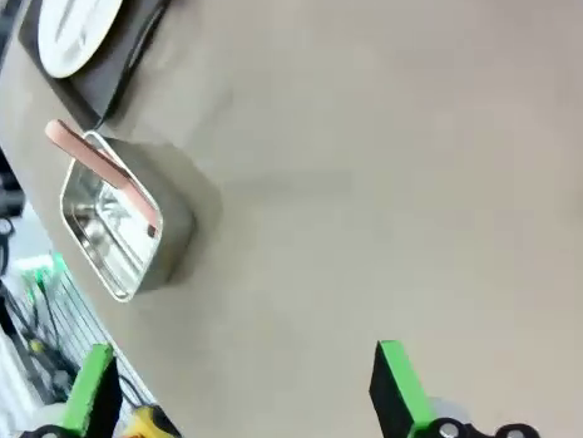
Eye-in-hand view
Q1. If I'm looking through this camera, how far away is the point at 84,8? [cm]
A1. 57.0 cm

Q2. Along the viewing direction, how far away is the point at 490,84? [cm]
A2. 29.9 cm

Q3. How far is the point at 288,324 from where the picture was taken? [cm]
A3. 40.0 cm

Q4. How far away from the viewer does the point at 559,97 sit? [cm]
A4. 27.1 cm

